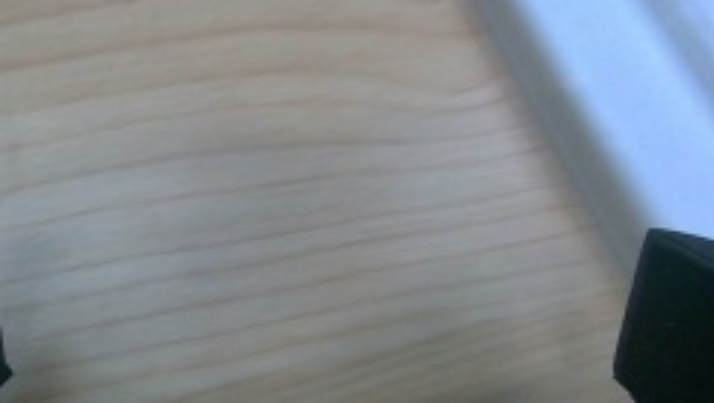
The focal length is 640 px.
The surface at (644, 42) lies at roughly 6.3 inches from the camera.
The surface at (1, 149) lies at roughly 4.4 inches from the camera.
The surface at (484, 114) lies at roughly 5.6 inches from the camera.
The surface at (42, 309) lies at roughly 4.0 inches from the camera.
The surface at (197, 368) lies at roughly 4.1 inches from the camera.
